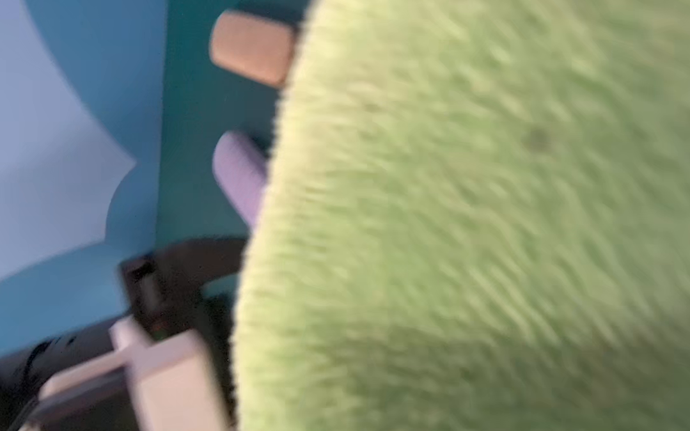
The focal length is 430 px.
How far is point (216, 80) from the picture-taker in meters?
0.655

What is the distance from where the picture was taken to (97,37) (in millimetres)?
713

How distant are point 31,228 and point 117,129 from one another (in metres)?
0.199

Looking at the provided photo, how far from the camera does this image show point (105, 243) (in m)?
0.791

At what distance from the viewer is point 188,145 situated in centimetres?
72.5

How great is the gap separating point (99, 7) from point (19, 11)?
106mm

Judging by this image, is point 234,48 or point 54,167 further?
point 54,167

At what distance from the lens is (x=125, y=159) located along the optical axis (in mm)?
778

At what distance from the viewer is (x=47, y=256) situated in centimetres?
73.3

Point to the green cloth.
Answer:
[618,255]

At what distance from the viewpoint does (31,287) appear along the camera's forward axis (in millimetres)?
729

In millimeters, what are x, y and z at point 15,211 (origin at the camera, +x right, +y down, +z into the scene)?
(-507, -5, 690)

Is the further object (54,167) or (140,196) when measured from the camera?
(140,196)

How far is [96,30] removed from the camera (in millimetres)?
709

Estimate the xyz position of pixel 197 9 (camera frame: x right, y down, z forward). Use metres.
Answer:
(-0.225, -0.295, 0.684)

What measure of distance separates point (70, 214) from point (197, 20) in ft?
1.207

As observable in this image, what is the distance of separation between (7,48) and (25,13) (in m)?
0.054

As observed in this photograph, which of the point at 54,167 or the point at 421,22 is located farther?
the point at 54,167
